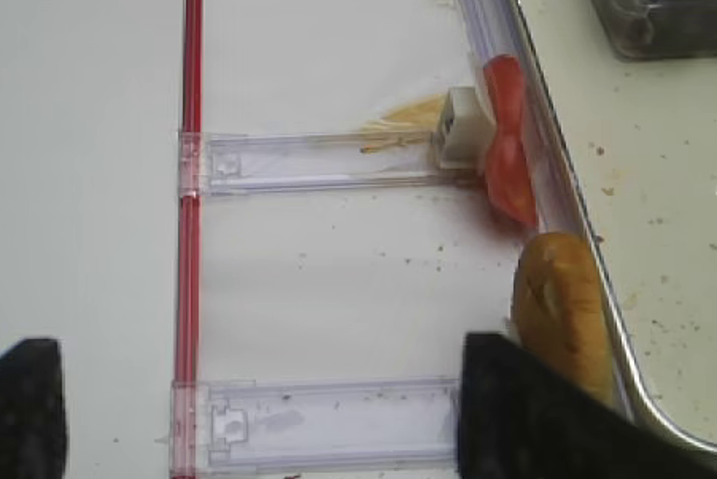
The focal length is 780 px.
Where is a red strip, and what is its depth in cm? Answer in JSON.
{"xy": [186, 334], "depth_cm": 35.7}
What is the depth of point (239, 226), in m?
0.389
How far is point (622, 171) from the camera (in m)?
0.397
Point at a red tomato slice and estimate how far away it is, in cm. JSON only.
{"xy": [507, 182], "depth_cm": 35.8}
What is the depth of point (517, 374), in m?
0.101
